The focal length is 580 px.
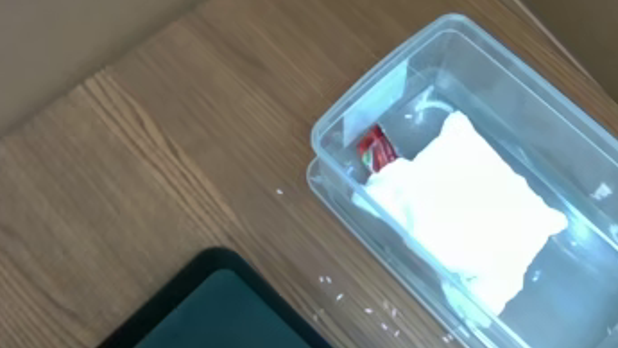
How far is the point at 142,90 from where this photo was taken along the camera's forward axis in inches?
23.70

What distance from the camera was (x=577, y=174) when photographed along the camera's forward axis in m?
0.524

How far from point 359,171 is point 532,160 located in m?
0.174

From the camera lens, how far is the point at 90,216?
0.549 meters

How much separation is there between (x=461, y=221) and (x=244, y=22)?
309mm

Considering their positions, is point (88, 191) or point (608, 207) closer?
point (608, 207)

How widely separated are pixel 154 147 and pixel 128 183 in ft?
0.142

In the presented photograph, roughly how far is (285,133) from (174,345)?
0.738ft

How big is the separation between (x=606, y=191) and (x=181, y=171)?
0.392 m

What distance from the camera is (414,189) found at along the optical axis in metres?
0.527

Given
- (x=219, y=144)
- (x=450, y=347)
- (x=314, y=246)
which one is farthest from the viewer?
(x=219, y=144)

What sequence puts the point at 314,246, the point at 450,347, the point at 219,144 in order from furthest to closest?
the point at 219,144 → the point at 314,246 → the point at 450,347

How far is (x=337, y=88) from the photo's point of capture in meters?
0.605

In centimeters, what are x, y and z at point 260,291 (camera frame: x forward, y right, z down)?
(51.7, -4.3, 10.5)

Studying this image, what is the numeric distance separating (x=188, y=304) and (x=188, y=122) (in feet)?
0.590

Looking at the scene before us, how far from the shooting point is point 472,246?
1.688 feet

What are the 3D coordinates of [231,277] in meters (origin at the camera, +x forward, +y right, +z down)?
(0.523, -0.068, 0.093)

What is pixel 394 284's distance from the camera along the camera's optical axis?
20.55 inches

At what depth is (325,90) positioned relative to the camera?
604 mm

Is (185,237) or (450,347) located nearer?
(450,347)

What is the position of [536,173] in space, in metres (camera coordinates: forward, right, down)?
(0.556, 0.222, -0.001)

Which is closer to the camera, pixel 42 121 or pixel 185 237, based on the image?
pixel 185 237

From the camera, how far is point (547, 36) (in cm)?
63.8
